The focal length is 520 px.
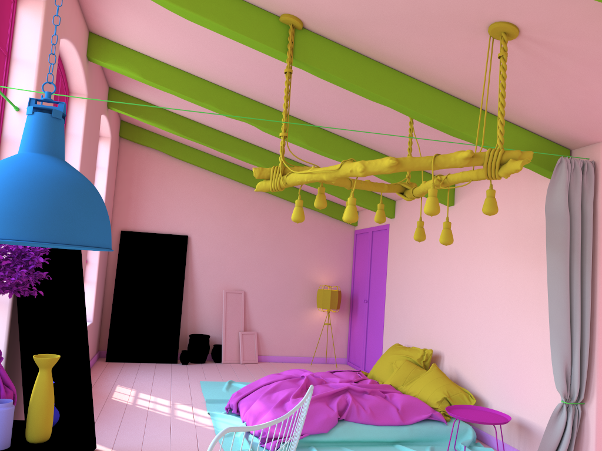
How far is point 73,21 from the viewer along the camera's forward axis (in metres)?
4.89

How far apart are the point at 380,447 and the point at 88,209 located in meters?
4.37

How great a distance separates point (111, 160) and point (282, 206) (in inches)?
123

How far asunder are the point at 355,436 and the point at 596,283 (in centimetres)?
262

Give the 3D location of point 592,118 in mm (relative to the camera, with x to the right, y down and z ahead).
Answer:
(2269, -878, 4061)

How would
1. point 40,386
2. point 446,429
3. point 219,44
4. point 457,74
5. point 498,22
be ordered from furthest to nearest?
1. point 446,429
2. point 219,44
3. point 457,74
4. point 498,22
5. point 40,386

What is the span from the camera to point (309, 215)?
9971mm

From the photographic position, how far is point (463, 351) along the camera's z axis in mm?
6104

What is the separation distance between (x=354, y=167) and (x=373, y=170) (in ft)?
0.46

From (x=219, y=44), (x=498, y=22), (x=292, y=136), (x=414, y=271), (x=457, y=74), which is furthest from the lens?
(x=414, y=271)

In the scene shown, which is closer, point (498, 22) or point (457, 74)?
point (498, 22)

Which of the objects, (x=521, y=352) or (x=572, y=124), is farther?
(x=521, y=352)

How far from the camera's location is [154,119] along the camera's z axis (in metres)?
7.56

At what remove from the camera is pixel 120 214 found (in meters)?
9.15

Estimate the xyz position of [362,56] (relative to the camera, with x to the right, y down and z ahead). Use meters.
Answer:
(0.50, -1.43, 4.25)

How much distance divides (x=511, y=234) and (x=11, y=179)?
16.1 feet

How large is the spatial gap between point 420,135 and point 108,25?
341 centimetres

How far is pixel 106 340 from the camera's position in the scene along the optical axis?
29.4 ft

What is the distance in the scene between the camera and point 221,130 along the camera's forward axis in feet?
25.2

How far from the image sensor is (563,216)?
4318mm

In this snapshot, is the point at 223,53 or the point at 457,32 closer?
the point at 457,32

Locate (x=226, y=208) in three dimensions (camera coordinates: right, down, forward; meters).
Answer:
(-1.38, -0.43, 9.59)

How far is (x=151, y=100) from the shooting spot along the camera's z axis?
7.42m
